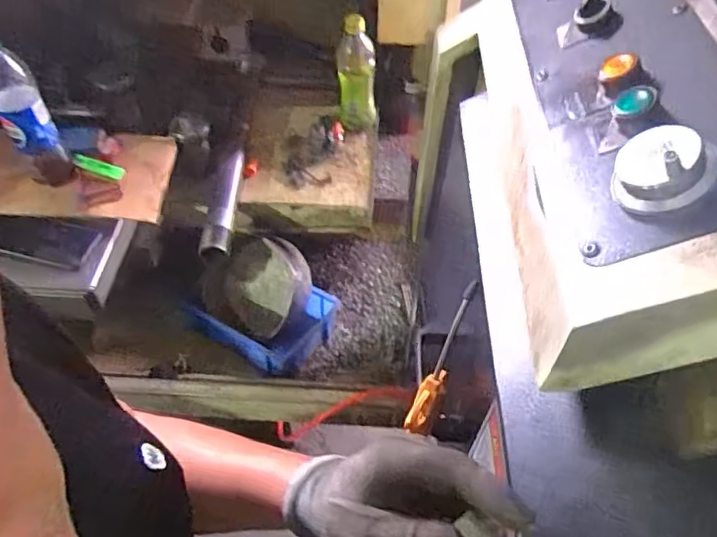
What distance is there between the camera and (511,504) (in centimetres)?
29.1

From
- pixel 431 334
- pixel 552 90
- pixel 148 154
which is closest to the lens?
pixel 552 90

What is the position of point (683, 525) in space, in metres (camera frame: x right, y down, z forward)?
(0.186, 0.147, 0.332)

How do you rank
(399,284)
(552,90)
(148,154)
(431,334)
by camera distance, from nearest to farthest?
1. (552,90)
2. (431,334)
3. (148,154)
4. (399,284)

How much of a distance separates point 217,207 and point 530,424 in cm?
67.5

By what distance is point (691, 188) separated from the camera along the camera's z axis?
12.93 inches

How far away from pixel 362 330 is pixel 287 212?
271 millimetres

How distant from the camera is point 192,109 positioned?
3.924ft

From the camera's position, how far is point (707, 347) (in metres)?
0.337

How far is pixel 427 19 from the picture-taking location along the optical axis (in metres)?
1.161

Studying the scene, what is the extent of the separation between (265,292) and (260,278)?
31mm

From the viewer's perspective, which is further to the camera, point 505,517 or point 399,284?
point 399,284

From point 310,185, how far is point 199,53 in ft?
1.976

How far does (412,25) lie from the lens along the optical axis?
118.2cm

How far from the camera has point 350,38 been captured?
99.4 cm

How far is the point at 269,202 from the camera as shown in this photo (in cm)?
103.5

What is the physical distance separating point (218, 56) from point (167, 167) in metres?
0.579

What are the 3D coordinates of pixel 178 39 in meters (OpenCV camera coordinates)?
(-0.426, -0.541, 1.370)

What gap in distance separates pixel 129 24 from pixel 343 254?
727 millimetres

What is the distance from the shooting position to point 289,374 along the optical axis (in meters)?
1.045

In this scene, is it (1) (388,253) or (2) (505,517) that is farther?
(1) (388,253)

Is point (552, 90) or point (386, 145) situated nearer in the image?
point (552, 90)

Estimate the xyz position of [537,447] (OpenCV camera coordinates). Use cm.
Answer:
(12.5, 12.5, 40.5)
